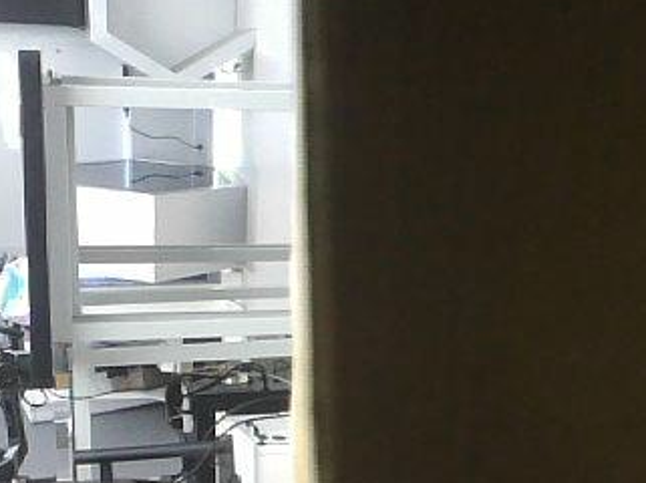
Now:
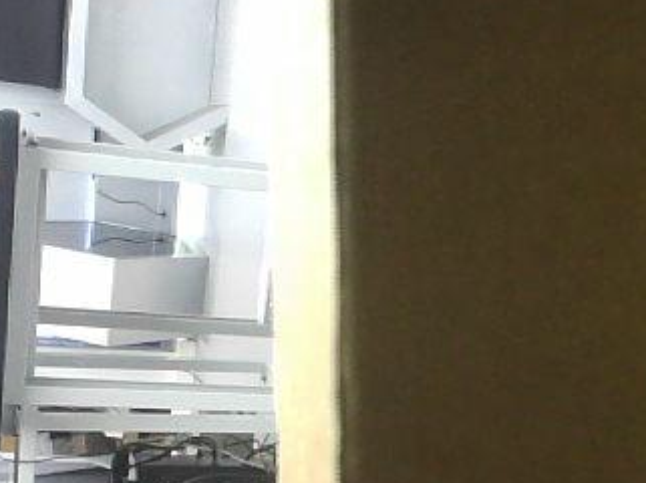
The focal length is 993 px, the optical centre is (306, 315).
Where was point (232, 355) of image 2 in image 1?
[278, 281]
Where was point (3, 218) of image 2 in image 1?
[33, 159]
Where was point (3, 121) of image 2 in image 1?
[23, 62]
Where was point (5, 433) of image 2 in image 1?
[57, 371]
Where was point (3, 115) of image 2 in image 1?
[23, 56]
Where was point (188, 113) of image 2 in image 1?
[215, 40]
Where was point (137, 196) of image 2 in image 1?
[172, 130]
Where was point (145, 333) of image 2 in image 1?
[191, 265]
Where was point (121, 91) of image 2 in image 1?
[146, 23]
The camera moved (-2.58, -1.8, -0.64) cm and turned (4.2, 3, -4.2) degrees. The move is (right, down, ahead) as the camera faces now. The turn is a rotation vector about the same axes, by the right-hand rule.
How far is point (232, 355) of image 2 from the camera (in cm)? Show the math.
Same point in image 1: (278, 281)
Lens distortion: small
With the camera's turn undone = (278, 281) rotated by (-4.2, -3, 4.2) degrees = (226, 350)
Parallax in x = 226 - 232 = -6 px, too small to triangulate
Estimated depth ≈ 351.3 cm
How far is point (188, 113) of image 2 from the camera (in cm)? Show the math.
Same point in image 1: (215, 40)
Lens distortion: small
With the camera's turn undone = (215, 40) rotated by (-4.2, -3, 4.2) degrees = (182, 108)
Parallax in x = 182 - 188 = -6 px, too small to triangulate
Estimated depth ≈ 492.8 cm
